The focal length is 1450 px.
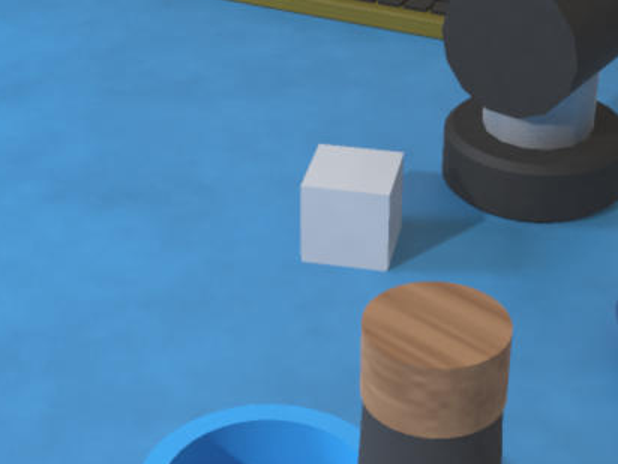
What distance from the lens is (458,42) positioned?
0.74m

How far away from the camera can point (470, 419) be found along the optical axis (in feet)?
0.94

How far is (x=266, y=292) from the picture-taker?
0.71m

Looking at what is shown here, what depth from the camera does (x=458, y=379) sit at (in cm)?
28.0

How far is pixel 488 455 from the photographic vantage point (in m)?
0.30

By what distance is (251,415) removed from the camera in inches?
21.87

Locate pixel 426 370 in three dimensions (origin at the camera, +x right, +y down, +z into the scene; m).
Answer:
(0.022, 0.026, 0.279)

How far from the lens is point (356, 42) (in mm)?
962

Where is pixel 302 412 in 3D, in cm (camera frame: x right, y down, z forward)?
(-0.3, 6.9, 55.7)

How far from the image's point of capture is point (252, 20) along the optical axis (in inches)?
39.15

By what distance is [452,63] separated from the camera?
2.465 ft
